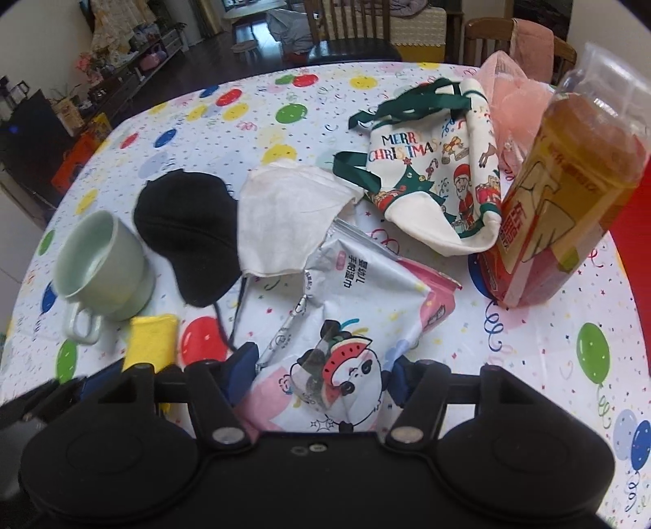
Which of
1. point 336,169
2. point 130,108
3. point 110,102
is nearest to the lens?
point 336,169

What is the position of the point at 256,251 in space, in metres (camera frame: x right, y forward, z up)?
(-0.046, 0.215, 0.018)

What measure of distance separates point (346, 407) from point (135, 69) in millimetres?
3671

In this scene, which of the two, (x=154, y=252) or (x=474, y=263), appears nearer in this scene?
(x=474, y=263)

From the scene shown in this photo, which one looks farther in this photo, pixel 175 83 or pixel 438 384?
pixel 175 83

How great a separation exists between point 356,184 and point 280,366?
167 millimetres

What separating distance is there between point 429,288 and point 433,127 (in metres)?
0.187

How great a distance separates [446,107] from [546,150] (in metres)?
0.129

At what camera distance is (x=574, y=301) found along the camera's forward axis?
0.622 feet

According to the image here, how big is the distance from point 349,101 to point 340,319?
0.334m

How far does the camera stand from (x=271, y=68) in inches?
82.62

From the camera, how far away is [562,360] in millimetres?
171

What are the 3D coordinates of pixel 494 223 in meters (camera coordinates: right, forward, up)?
(0.105, 0.160, 0.032)

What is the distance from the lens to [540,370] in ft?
0.564

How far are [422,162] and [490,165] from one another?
3.26 inches

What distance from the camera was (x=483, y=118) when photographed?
0.191m

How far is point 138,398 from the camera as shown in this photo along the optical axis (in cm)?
6.3

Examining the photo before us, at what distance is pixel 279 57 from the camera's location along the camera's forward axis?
220.2cm

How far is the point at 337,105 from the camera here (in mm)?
354

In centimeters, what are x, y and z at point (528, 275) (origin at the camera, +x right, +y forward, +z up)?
(13.2, 16.0, 0.1)

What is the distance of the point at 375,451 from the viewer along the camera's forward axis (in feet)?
0.171

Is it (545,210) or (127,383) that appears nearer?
(127,383)

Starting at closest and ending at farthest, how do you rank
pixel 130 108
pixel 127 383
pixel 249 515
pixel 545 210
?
pixel 249 515
pixel 127 383
pixel 545 210
pixel 130 108
